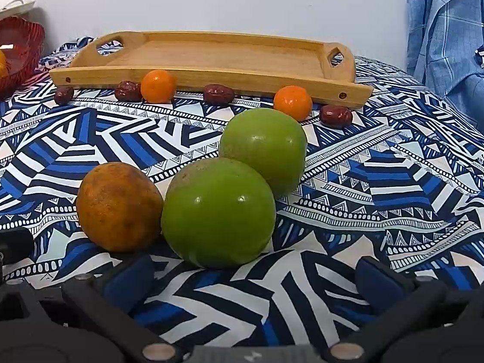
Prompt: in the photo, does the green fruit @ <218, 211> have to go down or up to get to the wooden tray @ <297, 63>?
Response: up

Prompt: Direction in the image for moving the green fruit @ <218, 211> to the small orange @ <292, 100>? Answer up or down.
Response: up

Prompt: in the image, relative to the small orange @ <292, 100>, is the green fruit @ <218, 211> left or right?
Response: left

